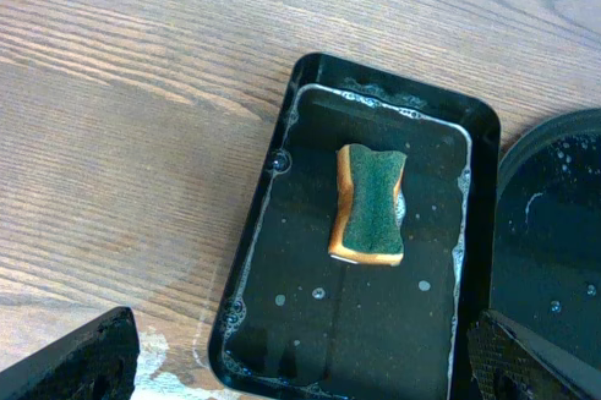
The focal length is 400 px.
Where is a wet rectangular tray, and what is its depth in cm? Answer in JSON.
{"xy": [302, 324], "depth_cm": 29.5}
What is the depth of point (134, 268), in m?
0.296
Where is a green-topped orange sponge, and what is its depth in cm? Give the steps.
Pixel: (370, 207)
Edge pixels: (365, 263), (375, 151)
Size in pixels = √((375 - 365)² + (263 - 151)²) = 112 px
Actual size ≈ 9.1 cm
Distance = focal length · actual size / size in pixels = 400 · 9.1 / 112 = 32.5 cm
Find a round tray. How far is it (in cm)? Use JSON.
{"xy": [596, 275], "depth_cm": 34.4}
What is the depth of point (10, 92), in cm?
33.2
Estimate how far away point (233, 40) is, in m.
0.381
